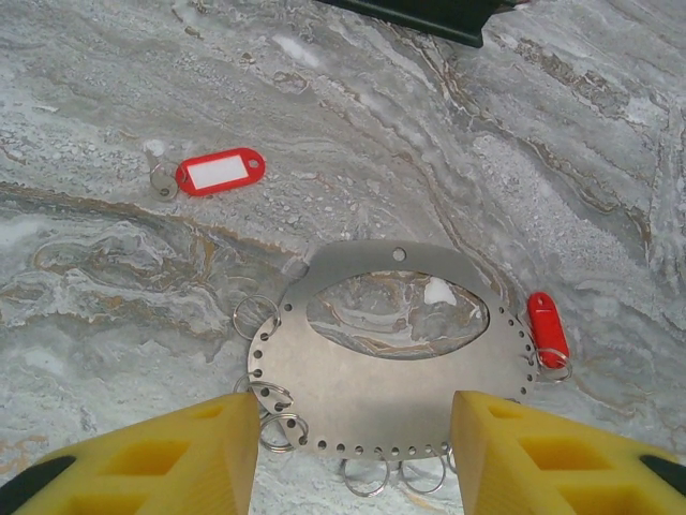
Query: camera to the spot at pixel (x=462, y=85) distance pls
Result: 31.2 cm.
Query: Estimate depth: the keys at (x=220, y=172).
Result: 22.8 cm.
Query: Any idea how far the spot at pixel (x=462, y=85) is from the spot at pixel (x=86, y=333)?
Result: 28.9 cm.
